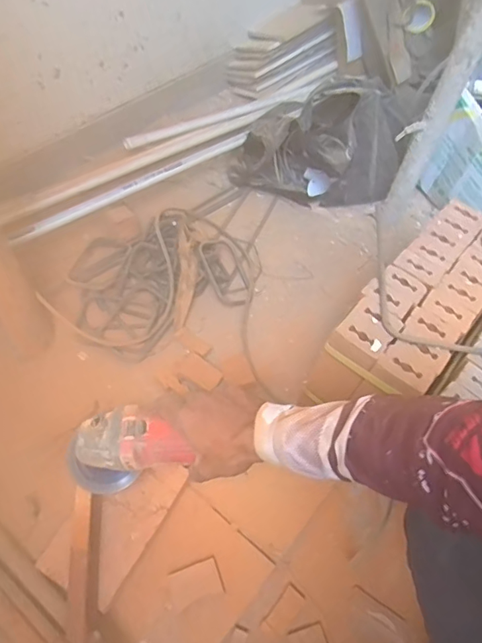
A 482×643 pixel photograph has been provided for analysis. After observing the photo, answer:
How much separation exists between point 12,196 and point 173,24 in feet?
1.595

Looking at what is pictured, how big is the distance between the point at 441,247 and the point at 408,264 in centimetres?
6.7

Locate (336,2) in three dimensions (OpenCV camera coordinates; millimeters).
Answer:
(230, -769, 1165)

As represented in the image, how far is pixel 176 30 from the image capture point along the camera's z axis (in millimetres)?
1011

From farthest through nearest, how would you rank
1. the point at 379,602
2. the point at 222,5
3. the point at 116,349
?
the point at 222,5
the point at 116,349
the point at 379,602

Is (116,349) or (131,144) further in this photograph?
(131,144)

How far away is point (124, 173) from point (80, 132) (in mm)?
119

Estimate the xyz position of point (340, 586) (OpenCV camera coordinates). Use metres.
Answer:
(0.132, 0.351, 0.637)

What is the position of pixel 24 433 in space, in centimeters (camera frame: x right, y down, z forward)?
(-31.3, 16.2, 69.6)

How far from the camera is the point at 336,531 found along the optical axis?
68.8 cm

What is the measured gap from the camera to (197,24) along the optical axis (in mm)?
1051

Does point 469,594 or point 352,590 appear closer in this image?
point 469,594

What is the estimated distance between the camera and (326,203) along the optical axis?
1.011 m

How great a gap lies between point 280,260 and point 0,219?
0.510m

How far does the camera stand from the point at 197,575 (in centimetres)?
62.2

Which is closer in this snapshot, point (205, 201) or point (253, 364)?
point (253, 364)

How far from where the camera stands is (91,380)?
0.758 m

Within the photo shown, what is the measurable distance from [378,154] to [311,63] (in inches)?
17.60

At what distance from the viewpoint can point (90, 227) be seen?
863mm

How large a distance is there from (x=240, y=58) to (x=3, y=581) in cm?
118.1

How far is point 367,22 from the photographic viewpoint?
112.9 centimetres

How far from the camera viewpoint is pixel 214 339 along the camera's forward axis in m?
0.818

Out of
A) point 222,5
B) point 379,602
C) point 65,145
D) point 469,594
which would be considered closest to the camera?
point 469,594
